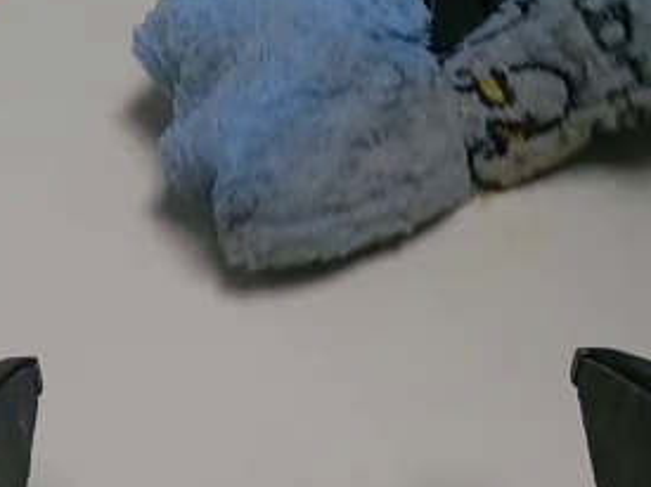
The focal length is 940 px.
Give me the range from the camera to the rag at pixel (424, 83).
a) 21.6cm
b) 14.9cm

a) 21.6cm

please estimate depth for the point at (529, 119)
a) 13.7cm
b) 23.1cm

b) 23.1cm

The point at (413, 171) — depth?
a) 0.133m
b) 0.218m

b) 0.218m

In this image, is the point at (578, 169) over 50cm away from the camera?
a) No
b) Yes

a) No

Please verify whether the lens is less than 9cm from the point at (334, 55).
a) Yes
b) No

b) No

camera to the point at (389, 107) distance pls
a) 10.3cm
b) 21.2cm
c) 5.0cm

b) 21.2cm

